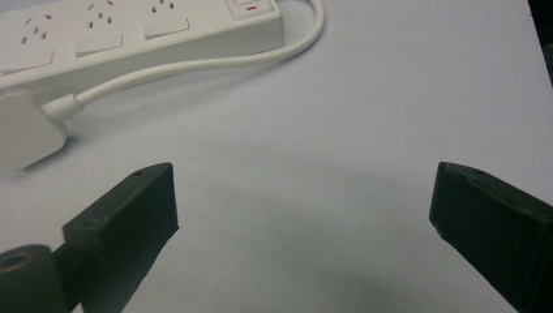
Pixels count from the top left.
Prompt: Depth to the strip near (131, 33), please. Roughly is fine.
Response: roughly 7 inches

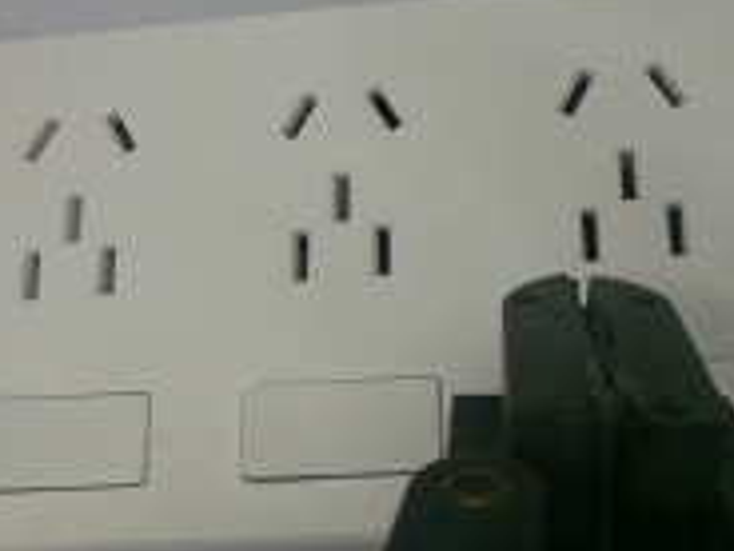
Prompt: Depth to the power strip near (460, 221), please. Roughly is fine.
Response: roughly 5 inches

